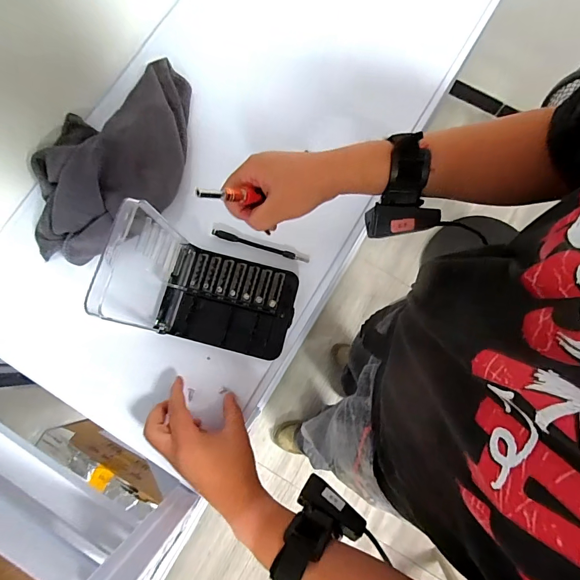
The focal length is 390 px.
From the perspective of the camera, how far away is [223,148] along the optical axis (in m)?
0.52

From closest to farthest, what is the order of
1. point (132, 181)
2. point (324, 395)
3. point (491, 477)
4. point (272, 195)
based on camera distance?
point (491, 477) < point (272, 195) < point (132, 181) < point (324, 395)

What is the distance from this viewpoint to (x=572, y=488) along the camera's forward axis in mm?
175

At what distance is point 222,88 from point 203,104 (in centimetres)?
3.8

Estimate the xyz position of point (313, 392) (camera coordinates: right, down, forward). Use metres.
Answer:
(0.083, 0.361, 1.359)

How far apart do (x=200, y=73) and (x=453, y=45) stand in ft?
2.88

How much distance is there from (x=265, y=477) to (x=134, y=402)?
96.6 centimetres

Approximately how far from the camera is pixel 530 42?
3.580ft

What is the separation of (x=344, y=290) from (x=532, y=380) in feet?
3.94

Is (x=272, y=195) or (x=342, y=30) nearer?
(x=272, y=195)

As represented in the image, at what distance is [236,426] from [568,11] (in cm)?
134.2

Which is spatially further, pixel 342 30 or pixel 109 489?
pixel 342 30

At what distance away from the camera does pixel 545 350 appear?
0.23 metres

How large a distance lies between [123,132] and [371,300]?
110.4 centimetres

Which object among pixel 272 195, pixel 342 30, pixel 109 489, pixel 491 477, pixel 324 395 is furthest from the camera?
pixel 324 395

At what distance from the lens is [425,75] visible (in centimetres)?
113.4

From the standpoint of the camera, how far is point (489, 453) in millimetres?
223

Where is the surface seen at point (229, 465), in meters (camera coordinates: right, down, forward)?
(-0.059, 0.171, 0.376)

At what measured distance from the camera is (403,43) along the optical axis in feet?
3.43

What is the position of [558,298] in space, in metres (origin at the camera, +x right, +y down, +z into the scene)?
(0.154, 0.005, 0.222)

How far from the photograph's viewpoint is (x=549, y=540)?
17.7 cm

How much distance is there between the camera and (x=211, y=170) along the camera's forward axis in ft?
1.67
